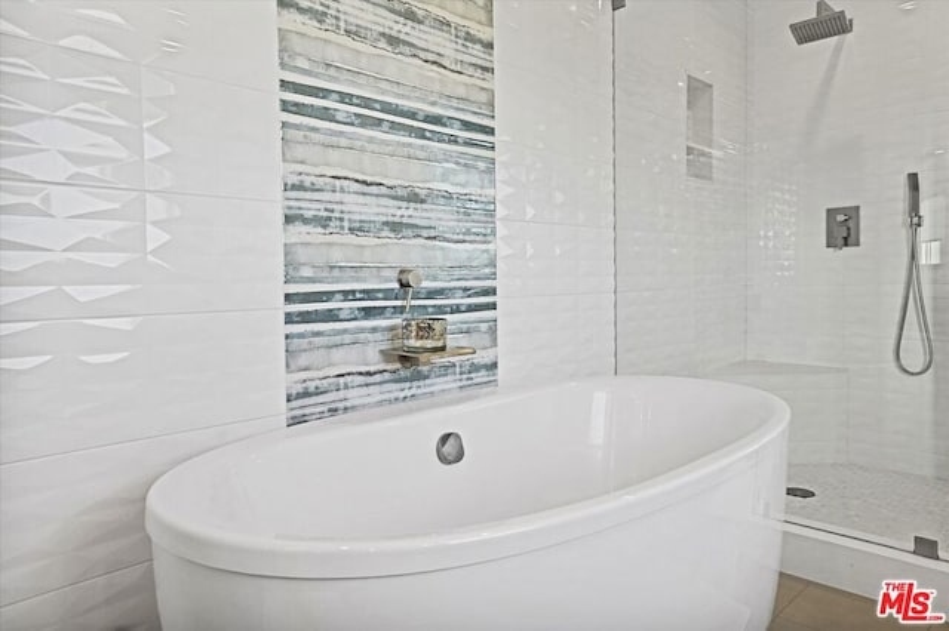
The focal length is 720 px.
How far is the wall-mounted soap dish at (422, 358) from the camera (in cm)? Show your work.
Opposite edges: (381, 355), (476, 353)
Real size ≈ 26.6 cm
Apparent size = sqrt((476 - 381)^2 + (355 - 353)^2) = 95 px
Distance from the camera = focal length * real size / apparent size = 720 * 26.6 / 95 = 201.6 cm
